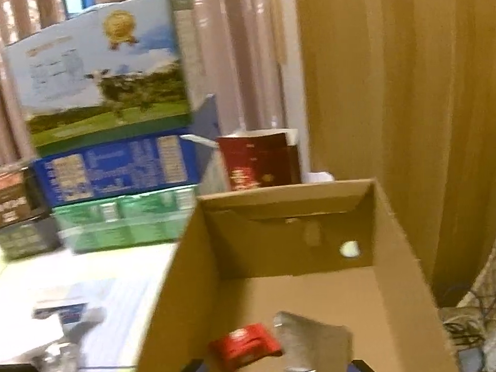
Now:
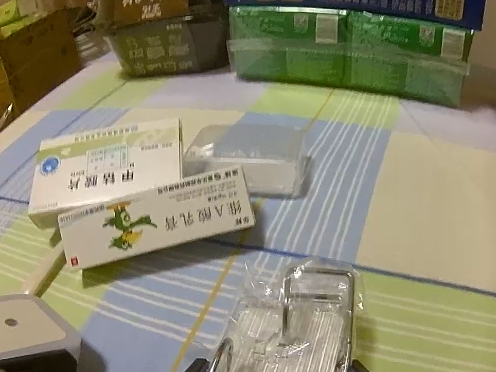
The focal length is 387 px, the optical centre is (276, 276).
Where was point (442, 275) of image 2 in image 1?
hidden
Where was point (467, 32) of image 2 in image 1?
[191, 187]
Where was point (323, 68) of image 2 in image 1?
[117, 237]
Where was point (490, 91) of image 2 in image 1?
hidden
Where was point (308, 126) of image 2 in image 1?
[107, 284]
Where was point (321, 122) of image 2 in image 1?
[115, 279]
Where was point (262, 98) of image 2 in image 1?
[85, 267]
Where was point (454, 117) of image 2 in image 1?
hidden
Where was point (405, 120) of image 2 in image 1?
[165, 262]
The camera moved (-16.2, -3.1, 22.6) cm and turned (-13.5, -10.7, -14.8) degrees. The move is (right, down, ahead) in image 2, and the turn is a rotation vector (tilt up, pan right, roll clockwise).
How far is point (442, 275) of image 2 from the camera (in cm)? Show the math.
In image 1: hidden, so can't triangulate
Estimated depth: about 22.6 cm
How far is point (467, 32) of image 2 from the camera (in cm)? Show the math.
In image 1: (191, 187)
Lens distortion: too large to triangulate
Estimated depth: about 29.4 cm
